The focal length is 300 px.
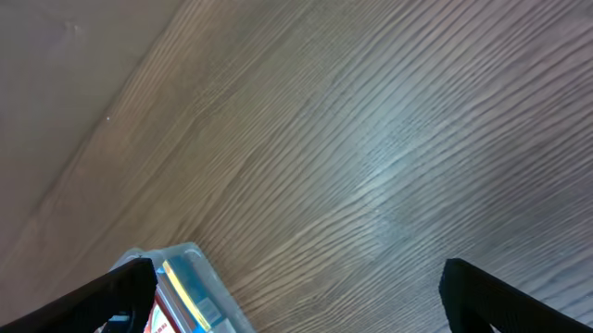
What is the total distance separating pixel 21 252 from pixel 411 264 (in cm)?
79.2

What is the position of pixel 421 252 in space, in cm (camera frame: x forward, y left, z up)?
(31.5, -13.4, -9.2)

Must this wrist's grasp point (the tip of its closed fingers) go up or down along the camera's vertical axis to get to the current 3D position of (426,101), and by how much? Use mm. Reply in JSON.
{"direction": "up", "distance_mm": 101}

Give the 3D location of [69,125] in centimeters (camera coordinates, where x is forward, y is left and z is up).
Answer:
(51.4, 38.8, 6.9)

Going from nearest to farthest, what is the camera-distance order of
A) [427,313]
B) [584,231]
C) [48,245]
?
[584,231] → [427,313] → [48,245]

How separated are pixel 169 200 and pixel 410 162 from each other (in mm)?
353

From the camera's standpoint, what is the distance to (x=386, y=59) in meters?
0.327

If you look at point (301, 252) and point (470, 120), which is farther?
point (301, 252)

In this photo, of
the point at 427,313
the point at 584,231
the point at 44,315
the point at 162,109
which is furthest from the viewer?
the point at 162,109

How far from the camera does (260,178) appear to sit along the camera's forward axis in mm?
394

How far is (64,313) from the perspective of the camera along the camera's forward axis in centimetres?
6.1

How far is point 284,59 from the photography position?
0.378 m

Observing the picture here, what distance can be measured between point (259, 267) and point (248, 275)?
0.84 inches

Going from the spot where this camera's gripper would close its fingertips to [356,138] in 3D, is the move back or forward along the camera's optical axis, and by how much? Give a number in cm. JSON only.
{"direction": "forward", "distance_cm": 24.7}

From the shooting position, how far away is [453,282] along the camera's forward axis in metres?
0.087

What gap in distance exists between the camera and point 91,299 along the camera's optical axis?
68 mm

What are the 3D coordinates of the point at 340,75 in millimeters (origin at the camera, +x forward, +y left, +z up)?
(348, -54, 104)

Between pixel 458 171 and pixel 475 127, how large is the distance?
0.046 m

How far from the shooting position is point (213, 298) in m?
0.418

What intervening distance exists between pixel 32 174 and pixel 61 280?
0.216 metres

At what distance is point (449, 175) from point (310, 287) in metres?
0.206

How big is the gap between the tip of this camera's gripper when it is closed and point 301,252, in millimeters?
286

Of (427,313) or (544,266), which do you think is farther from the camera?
(427,313)

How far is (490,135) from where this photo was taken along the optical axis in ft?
0.943

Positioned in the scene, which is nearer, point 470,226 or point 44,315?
point 44,315

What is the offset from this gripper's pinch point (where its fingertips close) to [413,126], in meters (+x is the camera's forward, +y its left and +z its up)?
(0.221, -0.127, 0.076)

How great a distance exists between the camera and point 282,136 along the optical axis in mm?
381
